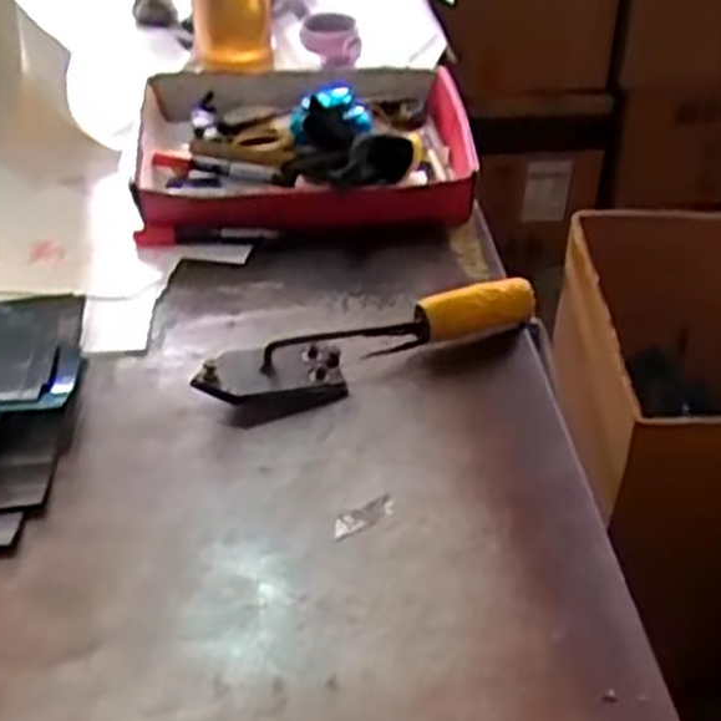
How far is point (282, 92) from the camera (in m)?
0.912
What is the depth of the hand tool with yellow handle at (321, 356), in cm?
73.9
